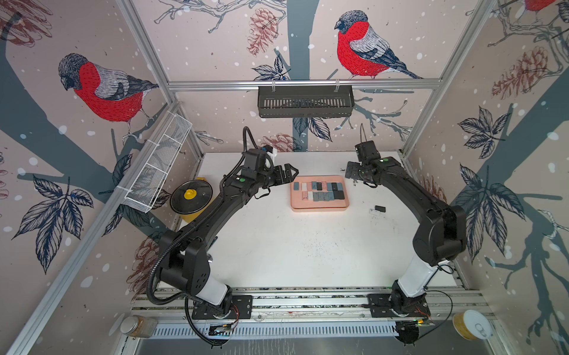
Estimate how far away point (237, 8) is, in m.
0.766
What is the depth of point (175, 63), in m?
0.898
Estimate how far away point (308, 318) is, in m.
0.727
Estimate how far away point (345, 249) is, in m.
0.882
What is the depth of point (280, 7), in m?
0.764
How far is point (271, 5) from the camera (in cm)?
75.6
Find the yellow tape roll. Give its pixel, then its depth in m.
(470, 324), 0.670 m
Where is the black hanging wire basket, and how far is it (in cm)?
(280, 103), 107.8 cm
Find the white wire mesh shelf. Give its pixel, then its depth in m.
(144, 192), 0.801 m
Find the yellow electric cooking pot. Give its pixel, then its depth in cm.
(188, 197), 88.2 cm
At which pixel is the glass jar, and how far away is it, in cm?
(141, 326), 65.4 cm
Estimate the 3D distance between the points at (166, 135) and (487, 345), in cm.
132.9
